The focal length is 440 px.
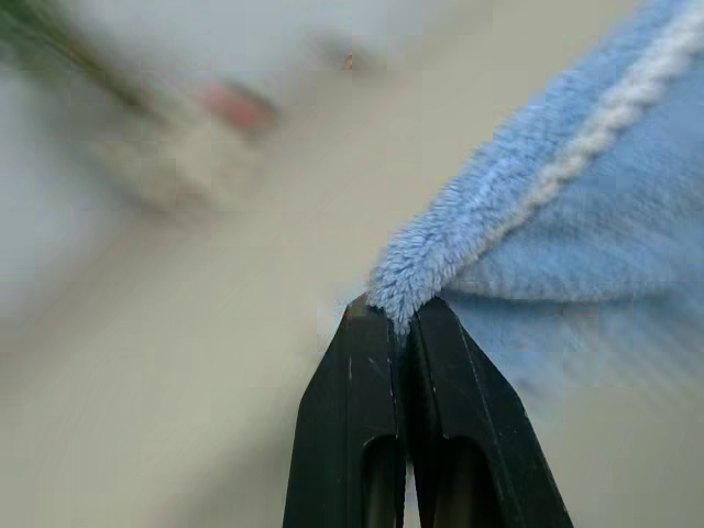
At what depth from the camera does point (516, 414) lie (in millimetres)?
63

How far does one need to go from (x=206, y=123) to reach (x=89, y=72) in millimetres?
100

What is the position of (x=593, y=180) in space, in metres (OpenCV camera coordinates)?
(0.052, -0.019, 0.093)

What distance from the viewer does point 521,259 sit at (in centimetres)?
9.2

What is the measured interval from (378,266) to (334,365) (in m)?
0.023

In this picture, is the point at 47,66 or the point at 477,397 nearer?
the point at 477,397

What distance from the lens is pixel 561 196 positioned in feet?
0.301

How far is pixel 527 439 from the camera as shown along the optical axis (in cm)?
6.1

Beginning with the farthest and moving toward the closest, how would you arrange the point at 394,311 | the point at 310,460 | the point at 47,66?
1. the point at 47,66
2. the point at 394,311
3. the point at 310,460

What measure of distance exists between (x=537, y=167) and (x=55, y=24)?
1.215 feet

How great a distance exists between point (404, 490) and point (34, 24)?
1.252 feet

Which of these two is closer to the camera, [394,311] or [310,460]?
[310,460]

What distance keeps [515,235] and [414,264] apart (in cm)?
2.4

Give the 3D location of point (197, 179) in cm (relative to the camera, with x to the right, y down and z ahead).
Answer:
(-14.2, -7.9, 39.3)

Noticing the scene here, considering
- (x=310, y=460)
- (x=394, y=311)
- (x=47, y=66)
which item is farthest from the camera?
(x=47, y=66)

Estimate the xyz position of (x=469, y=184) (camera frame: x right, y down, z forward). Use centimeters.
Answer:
(2.3, -1.6, 8.5)

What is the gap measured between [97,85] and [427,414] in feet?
1.343

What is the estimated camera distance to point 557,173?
8.8 cm

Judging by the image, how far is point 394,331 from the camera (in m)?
0.077

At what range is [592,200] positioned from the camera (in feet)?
0.308

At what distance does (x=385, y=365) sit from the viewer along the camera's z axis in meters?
0.069

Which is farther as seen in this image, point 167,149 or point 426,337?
point 167,149

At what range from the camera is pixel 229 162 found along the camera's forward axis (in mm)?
424
